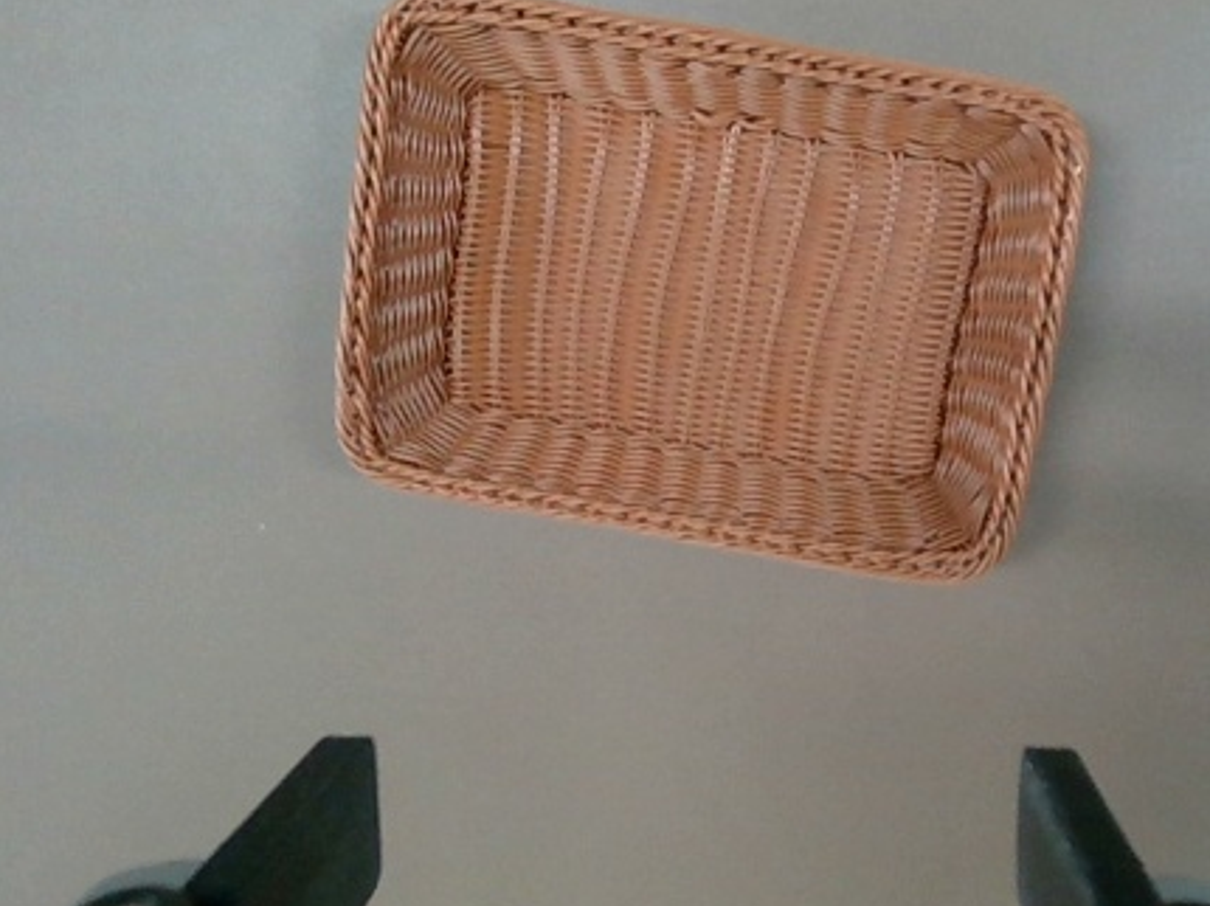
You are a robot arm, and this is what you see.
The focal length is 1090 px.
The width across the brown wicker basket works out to 24.4 cm.
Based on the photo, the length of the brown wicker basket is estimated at 34.7 cm.
